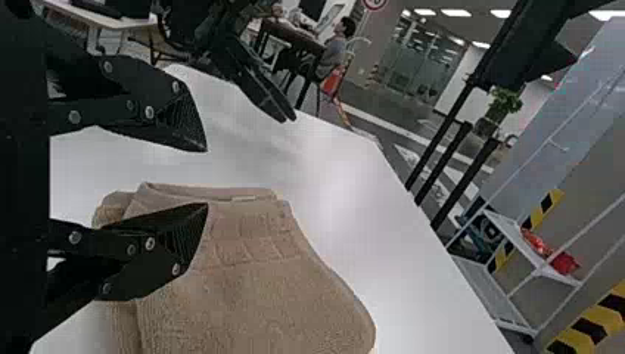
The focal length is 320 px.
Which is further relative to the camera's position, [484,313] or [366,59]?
[366,59]

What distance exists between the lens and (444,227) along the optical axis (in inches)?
106.07

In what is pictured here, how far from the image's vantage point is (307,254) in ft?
1.167

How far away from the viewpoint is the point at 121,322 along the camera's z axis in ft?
0.735

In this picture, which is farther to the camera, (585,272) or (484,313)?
(585,272)

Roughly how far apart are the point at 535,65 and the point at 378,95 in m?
4.511

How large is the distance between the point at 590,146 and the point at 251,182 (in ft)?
7.441

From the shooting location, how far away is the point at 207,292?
0.264 metres

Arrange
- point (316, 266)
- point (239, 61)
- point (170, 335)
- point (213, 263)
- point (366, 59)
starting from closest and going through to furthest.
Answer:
1. point (170, 335)
2. point (213, 263)
3. point (316, 266)
4. point (239, 61)
5. point (366, 59)

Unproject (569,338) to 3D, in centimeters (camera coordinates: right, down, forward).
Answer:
(133.5, 86.1, 168.0)

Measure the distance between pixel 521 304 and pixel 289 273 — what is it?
7.138 feet

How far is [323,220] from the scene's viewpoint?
46.0cm

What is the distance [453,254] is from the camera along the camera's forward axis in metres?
2.381

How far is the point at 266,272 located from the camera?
0.311 meters

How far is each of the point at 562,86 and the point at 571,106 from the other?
0.209m

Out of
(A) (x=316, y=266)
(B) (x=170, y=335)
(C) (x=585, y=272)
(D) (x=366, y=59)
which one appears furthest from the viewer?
(D) (x=366, y=59)

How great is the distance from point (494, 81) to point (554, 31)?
373 mm

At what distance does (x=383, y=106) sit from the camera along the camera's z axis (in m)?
6.165

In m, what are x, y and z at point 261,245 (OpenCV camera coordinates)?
(-0.058, 0.074, 0.337)

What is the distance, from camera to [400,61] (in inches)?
233.80

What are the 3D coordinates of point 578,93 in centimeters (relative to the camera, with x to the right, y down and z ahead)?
(172.8, -54.2, 209.7)

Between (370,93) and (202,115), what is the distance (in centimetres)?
588.0

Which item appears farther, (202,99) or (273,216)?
(202,99)
